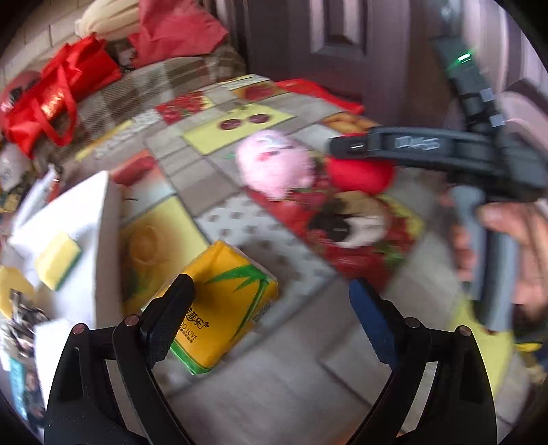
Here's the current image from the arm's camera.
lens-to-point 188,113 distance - 34.8 centimeters
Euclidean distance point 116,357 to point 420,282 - 18.6 centimeters
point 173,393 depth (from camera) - 9.0 centimeters
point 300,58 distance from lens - 58.6 centimeters
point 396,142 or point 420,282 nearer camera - Point 396,142
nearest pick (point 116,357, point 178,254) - Point 116,357
